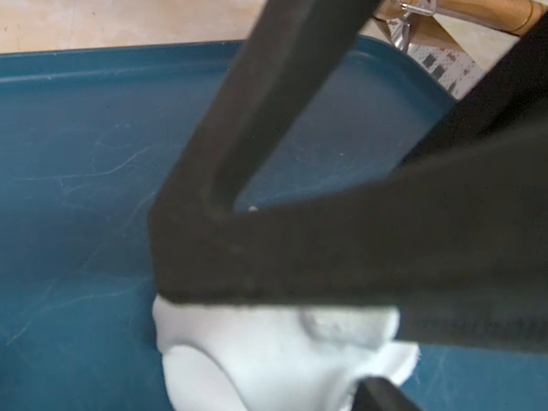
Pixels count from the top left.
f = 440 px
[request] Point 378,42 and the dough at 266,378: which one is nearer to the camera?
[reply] dough at 266,378
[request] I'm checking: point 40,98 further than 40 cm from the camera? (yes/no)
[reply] No
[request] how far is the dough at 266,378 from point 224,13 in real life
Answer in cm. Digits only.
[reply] 26.5
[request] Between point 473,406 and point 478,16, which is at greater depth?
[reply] point 478,16
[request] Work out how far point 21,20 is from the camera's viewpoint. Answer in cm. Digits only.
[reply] 22.4
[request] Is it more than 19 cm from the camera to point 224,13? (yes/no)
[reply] Yes
